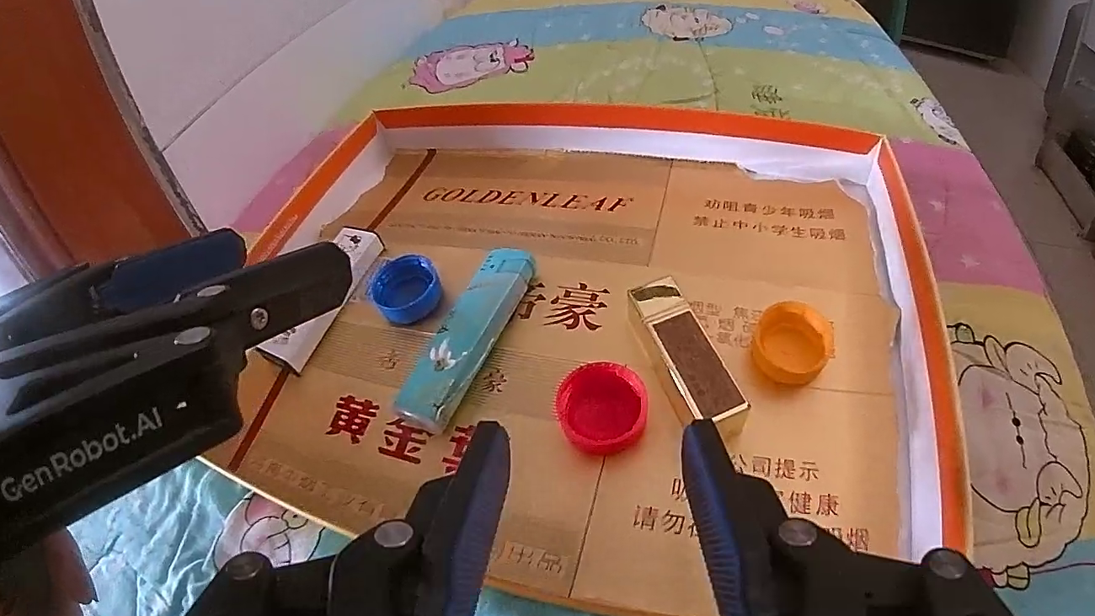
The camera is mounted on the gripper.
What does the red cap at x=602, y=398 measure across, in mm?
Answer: 31
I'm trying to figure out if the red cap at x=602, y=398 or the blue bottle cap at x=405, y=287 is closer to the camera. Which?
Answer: red cap
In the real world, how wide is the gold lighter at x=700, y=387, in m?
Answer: 0.021
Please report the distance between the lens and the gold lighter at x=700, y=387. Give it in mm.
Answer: 161
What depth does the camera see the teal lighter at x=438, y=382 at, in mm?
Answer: 176
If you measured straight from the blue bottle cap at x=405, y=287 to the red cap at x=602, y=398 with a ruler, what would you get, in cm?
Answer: 10.3
